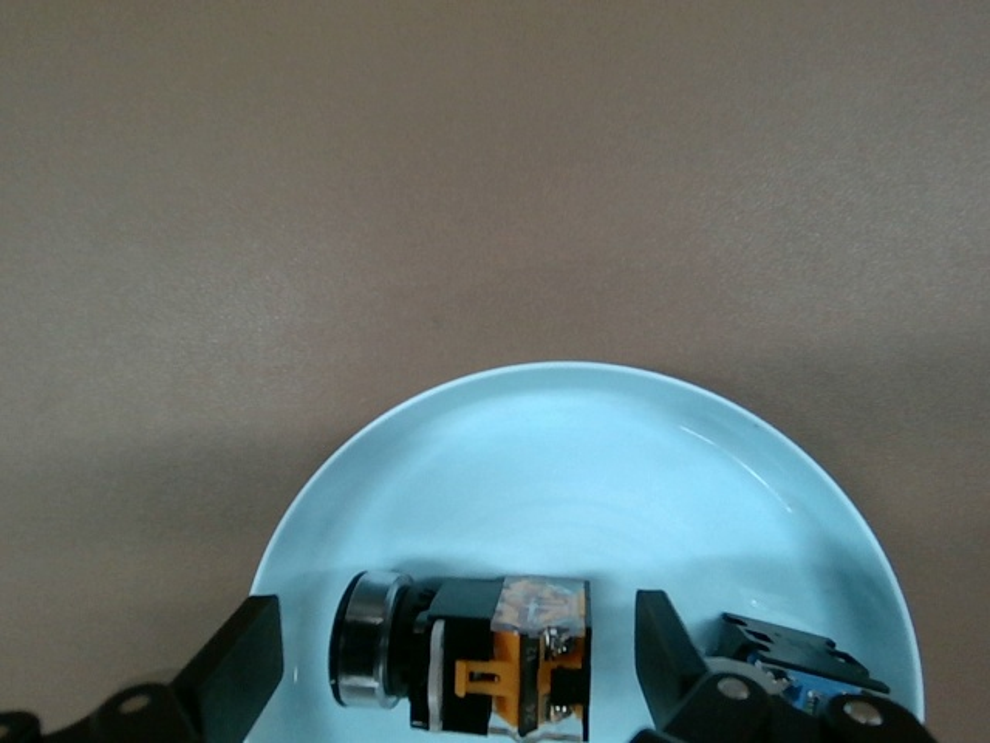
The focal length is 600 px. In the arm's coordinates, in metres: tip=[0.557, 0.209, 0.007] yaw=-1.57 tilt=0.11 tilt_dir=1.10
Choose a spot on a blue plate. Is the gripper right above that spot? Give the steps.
Blue plate: at (619, 449)
Spot straight below the gripper: (462, 605)
Gap right in the picture: about 0.044 m
Gap up in the picture: about 0.040 m
Picture right, in the arm's axes = (cos(yaw), sin(yaw)) = (cos(-1.57), sin(-1.57)) = (0.001, -1.000)
Picture up, in the arm's axes = (-sin(yaw), cos(yaw)) = (1.000, 0.001)
Move = gap right * picture right + gap up * picture up = 0.044 * (0.001, -1.000) + 0.040 * (1.000, 0.001) = (0.040, -0.044) m
Goal = tip + move = (0.557, 0.209) + (0.040, -0.044) = (0.597, 0.165) m
Distance to move = sqrt(0.040^2 + (-0.044)^2) = 0.059 m
Lined up (within 0.02 m)? 0.059 >= 0.02, so no
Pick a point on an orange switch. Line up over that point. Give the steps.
Orange switch: at (505, 677)
Spot straight below the gripper: (462, 605)
Gap right in the picture: about 0.014 m
Gap up in the picture: about -0.009 m
Picture right, in the arm's axes = (cos(yaw), sin(yaw)) = (cos(-1.57), sin(-1.57)) = (0.001, -1.000)
Picture up, in the arm's axes = (-sin(yaw), cos(yaw)) = (1.000, 0.001)
Move = gap right * picture right + gap up * picture up = 0.014 * (0.001, -1.000) + (-0.009) * (1.000, 0.001) = (-0.009, -0.014) m
Goal = tip + move = (0.557, 0.209) + (-0.009, -0.014) = (0.548, 0.195) m
Distance to move = sqrt((-0.009)^2 + (-0.014)^2) = 0.017 m
Lined up already (within 0.02 m)? 0.017 < 0.02, so yes
